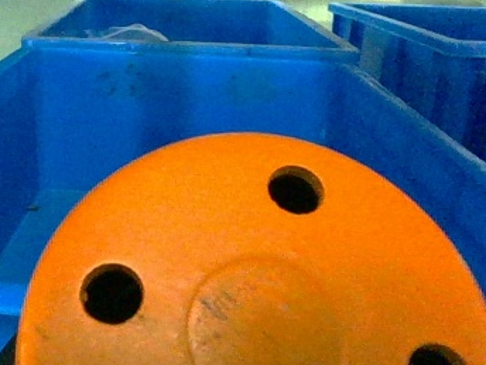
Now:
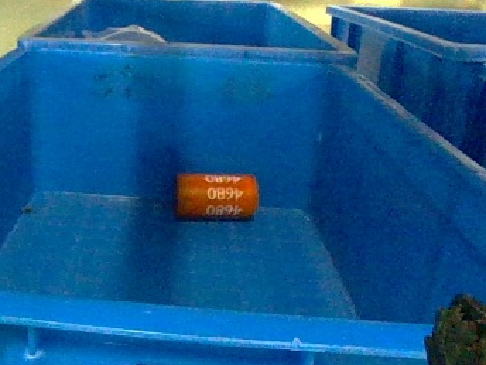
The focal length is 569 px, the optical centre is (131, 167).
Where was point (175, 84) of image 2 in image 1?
[179, 82]
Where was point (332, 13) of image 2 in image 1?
[334, 10]
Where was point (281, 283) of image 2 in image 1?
hidden
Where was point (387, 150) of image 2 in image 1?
[391, 146]
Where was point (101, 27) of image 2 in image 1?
[103, 26]
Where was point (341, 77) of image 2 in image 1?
[344, 74]
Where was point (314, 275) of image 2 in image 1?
hidden
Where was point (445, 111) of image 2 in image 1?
[448, 107]
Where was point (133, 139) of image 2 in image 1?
[137, 137]
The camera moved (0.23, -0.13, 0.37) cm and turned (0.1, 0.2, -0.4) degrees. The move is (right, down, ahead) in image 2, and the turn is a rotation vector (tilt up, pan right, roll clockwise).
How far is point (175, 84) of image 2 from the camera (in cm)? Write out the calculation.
In image 1: (179, 82)
Lens distortion: small
Corrected for the turn = (179, 82) rotated by (-0.1, -0.2, 0.4) degrees = (178, 83)
Disparity in x = 178 - 175 = 3 px, too small to triangulate
Depth ≈ 55.3 cm
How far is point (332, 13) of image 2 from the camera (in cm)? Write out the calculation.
In image 1: (334, 10)
Lens distortion: small
Corrected for the turn = (334, 10) rotated by (-0.1, -0.2, 0.4) degrees = (333, 13)
Disparity in x = 333 - 332 = 1 px, too small to triangulate
Depth ≈ 94.9 cm
